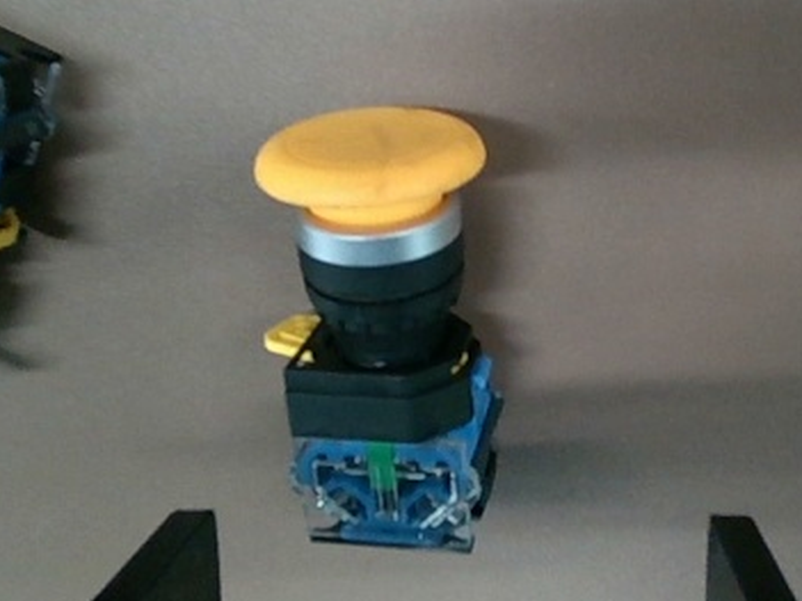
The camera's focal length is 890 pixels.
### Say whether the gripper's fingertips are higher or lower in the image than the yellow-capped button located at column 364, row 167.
In the image, the gripper's fingertips appear lower than the yellow-capped button located at column 364, row 167.

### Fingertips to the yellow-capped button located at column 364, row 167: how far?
I estimate 2.8 in.

